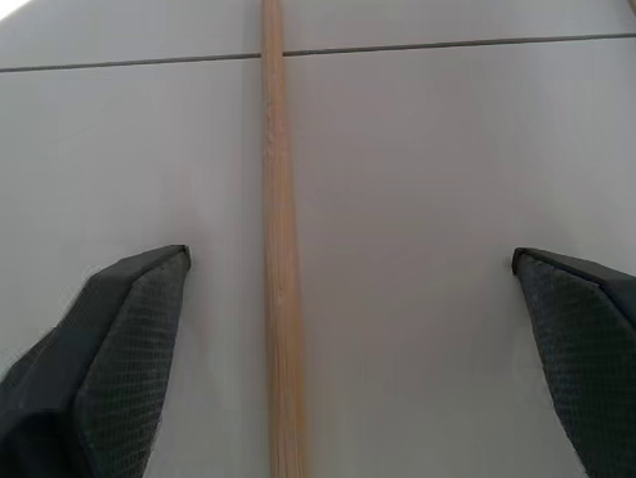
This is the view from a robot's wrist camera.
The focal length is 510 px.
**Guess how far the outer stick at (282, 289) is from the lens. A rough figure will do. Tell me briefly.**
The outer stick at (282, 289) has a depth from the camera of 96 mm.

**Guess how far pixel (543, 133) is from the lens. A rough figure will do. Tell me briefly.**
Pixel (543, 133) has a depth from the camera of 120 mm.

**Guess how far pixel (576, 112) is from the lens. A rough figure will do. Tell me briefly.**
Pixel (576, 112) has a depth from the camera of 123 mm.

